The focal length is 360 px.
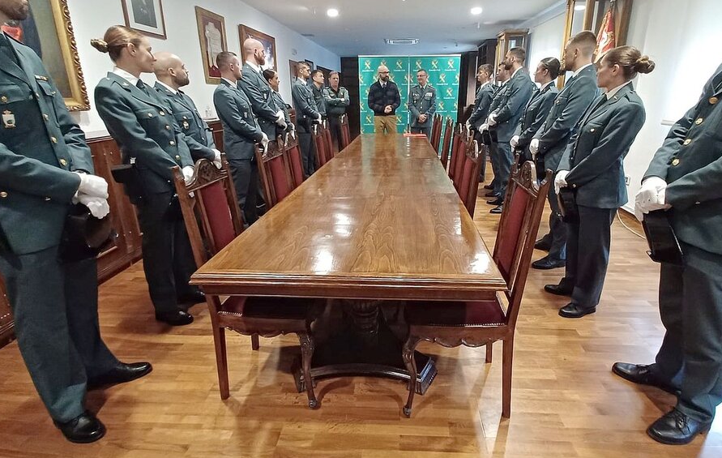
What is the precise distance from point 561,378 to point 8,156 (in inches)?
88.1

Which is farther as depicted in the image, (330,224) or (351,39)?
(351,39)

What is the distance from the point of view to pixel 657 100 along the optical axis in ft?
10.7

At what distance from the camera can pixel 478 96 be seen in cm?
527

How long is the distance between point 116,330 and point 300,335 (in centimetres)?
134

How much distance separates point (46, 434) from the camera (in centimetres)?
152

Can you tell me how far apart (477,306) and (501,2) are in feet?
17.8

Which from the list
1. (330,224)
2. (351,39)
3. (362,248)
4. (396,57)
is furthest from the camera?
(351,39)

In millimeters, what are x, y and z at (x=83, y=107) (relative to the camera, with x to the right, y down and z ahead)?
(-2005, -893, 2746)

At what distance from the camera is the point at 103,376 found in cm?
173

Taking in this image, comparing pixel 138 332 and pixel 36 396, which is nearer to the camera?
pixel 36 396

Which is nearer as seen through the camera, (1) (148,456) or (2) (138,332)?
(1) (148,456)

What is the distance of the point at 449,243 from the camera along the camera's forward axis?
1310mm

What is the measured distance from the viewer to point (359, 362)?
5.69 ft

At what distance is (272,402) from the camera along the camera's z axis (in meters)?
1.62

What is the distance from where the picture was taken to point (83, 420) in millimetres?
1478

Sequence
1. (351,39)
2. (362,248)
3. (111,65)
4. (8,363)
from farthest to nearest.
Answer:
(351,39) > (111,65) > (8,363) > (362,248)

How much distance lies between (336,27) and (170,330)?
6.71 m

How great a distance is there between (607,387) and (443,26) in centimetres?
724

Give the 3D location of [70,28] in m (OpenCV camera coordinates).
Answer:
(-2.01, -1.41, 2.62)

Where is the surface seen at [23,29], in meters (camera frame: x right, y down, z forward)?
(-2.05, -1.22, 2.31)

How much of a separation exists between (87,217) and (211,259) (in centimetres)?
50

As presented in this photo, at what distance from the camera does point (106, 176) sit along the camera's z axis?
2.78 metres
